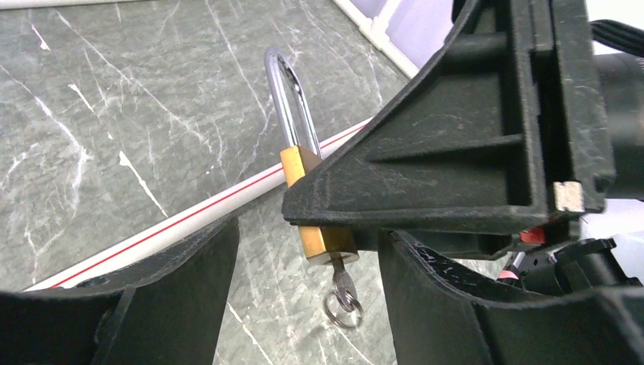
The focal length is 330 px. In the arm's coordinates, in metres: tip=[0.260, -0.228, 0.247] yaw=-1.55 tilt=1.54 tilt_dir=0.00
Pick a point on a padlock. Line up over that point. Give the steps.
Padlock: pixel (327, 241)
Going straight down, the gripper lands at: (307, 223)
Error right in the image ≈ 0.001 m
Error up in the image ≈ -0.020 m
Image right, in the arm's axes = (cos(yaw), sin(yaw)) = (cos(-1.55), sin(-1.55)) = (0.021, -1.000)
Image up, in the arm's axes = (-sin(yaw), cos(yaw)) = (1.000, 0.021)
Move = error right * image right + error up * image up = 0.001 * (0.021, -1.000) + (-0.020) * (1.000, 0.021) = (-0.020, -0.001) m
Target = tip + move = (0.260, -0.228) + (-0.020, -0.001) = (0.240, -0.229) m
Length of the move = sqrt((-0.020)^2 + (-0.001)^2) = 0.02002 m
Lined up before the move (within 0.02 m)? 0.02002 >= 0.02, so no
